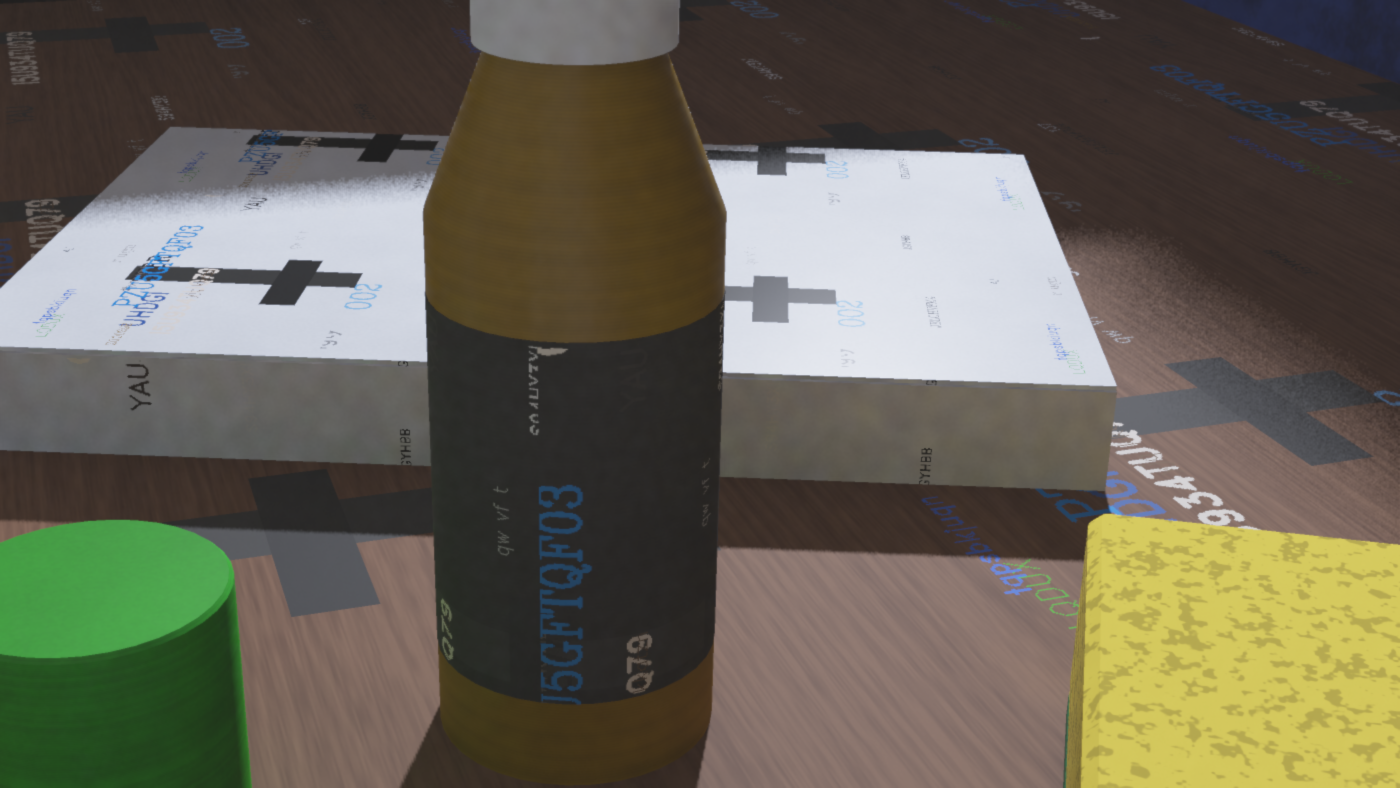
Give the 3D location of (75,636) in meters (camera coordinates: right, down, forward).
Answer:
(-0.082, 0.032, 0.254)

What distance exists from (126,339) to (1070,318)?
0.672ft

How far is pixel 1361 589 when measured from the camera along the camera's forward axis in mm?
289

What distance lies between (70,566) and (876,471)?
0.603ft

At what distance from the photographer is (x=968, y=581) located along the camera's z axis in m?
0.369

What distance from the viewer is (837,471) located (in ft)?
1.332

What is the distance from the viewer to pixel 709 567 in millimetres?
307

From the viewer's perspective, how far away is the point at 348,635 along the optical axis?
34.5 centimetres

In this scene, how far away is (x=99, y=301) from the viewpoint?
16.83 inches

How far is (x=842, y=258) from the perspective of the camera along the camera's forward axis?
1.525 feet

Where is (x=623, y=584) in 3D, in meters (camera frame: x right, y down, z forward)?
(-0.012, 0.029, 0.292)

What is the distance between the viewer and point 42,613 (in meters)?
0.259

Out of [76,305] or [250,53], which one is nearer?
[76,305]

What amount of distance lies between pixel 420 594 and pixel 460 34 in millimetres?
448

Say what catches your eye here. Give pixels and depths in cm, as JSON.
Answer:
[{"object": "bottle", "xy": [575, 396], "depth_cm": 27.8}]

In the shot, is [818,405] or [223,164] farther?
[223,164]

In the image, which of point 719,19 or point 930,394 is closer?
point 930,394
